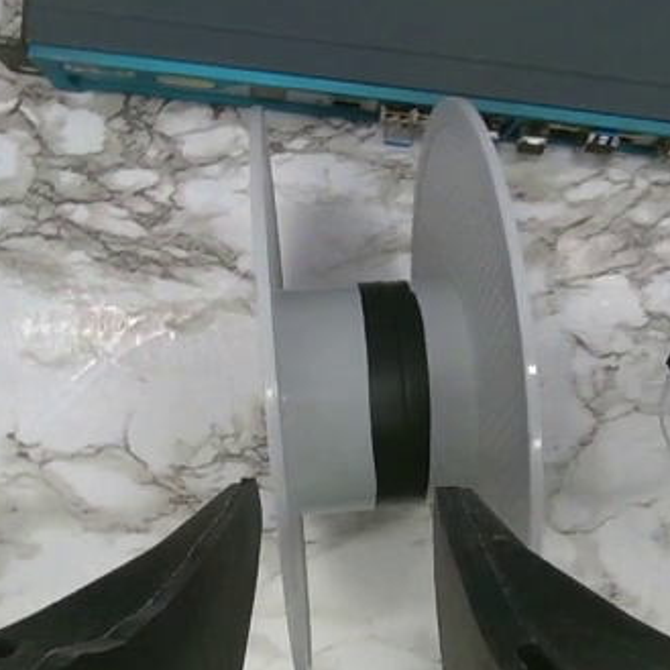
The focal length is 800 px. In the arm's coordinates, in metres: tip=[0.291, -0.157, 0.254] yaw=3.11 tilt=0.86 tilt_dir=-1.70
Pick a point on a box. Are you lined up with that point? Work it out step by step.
Box: pixel (544, 13)
Going straight down, the gripper lands at: (329, 461)
Offset right in the image ~ 0.098 m
Offset up in the image ~ 0.187 m
Image right, in the arm's axes = (cos(yaw), sin(yaw)) = (cos(3.11), sin(3.11)) = (-1.000, 0.032)
Image up, in the arm's axes = (-sin(yaw), cos(yaw)) = (-0.032, -1.000)
Move = offset right * image right + offset up * image up = 0.098 * (-1.000, 0.032) + 0.187 * (-0.032, -1.000) = (-0.104, -0.184) m
New position = tip + move = (0.291, -0.157) + (-0.104, -0.184) = (0.187, -0.341) m
Length of the move = sqrt((-0.104)**2 + (-0.184)**2) = 0.211 m
Lined up (within 0.02 m)? 0.211 >= 0.02, so no
